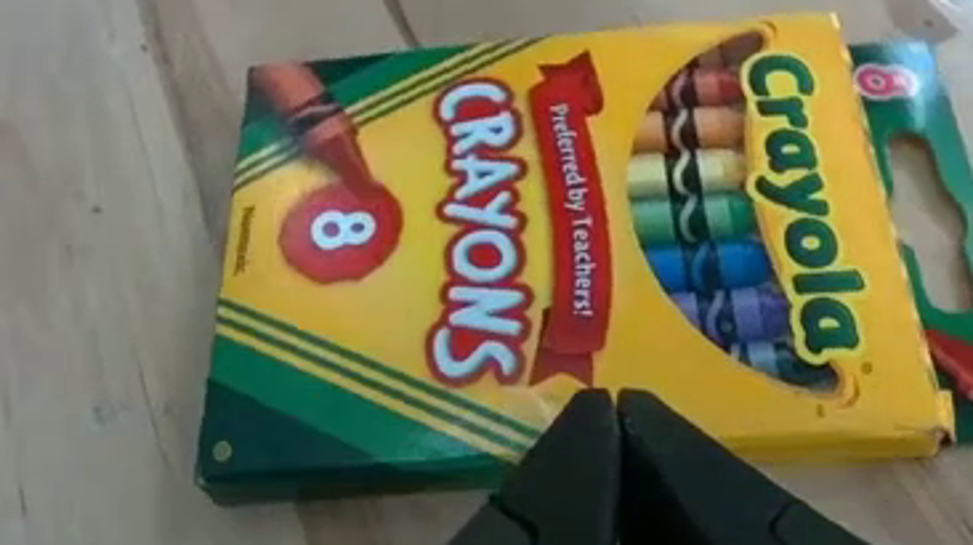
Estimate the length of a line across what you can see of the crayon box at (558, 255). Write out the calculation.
Real span ≈ 9.4 cm
Endpoints: (224, 277), (895, 233)
Span in pixels = √((895 − 224)² + (277 − 233)²) = 672 px
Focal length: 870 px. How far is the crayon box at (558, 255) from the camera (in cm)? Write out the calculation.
Depth = focal length × real span ÷ span in pixels = 870 × 9.4 ÷ 672 = 12.2 cm
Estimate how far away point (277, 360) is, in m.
0.12
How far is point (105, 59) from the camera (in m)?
0.16
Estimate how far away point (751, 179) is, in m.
0.12
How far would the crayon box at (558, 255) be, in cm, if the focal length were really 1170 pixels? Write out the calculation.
Depth = focal length × real span ÷ span in pixels = 1170 × 9.4 ÷ 672 = 16.4 cm
